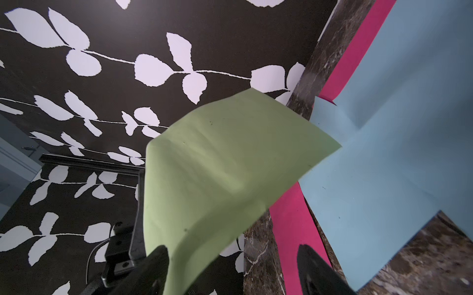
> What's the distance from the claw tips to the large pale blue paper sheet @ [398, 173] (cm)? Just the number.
15.9
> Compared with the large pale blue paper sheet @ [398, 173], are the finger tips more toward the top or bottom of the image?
bottom
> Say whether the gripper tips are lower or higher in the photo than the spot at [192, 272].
higher
